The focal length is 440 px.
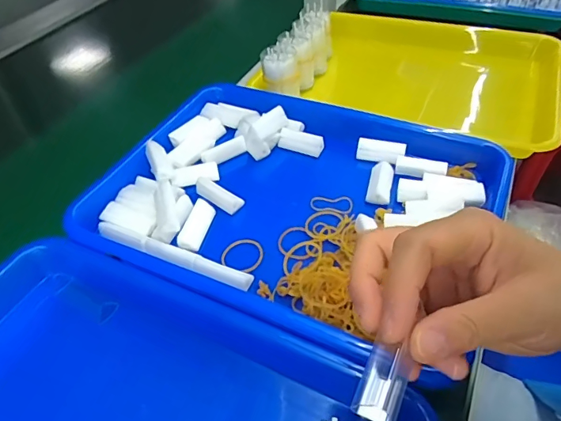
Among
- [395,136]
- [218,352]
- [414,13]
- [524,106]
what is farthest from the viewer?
[414,13]

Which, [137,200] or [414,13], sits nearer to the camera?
[137,200]

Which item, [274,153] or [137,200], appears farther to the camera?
[274,153]

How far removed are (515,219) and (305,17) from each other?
2.623 ft

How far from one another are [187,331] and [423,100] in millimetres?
519

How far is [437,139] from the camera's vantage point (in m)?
0.423

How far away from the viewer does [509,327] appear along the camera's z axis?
189mm

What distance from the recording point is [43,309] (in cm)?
33.6

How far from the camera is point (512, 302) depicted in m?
0.191

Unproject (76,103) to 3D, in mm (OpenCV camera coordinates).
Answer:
(-615, -323, 1341)

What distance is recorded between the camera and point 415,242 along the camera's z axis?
19.3 centimetres

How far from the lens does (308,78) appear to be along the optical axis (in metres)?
0.533

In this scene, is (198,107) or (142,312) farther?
(198,107)

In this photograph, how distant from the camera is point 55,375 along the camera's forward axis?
1.037 ft

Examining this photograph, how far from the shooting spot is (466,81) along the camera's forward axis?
2.058 ft

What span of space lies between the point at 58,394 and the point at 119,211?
0.481 feet

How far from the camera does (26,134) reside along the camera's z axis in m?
1.235

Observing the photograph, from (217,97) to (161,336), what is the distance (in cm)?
27.2

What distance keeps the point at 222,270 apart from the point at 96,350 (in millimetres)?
107

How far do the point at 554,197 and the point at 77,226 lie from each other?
5.112 feet

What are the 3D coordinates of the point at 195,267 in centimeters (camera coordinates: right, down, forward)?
(-6.5, 4.3, 33.6)

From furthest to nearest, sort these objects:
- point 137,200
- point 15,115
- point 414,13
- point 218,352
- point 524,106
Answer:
point 15,115
point 414,13
point 524,106
point 137,200
point 218,352

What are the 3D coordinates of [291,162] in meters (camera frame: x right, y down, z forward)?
(0.011, -0.049, 0.451)
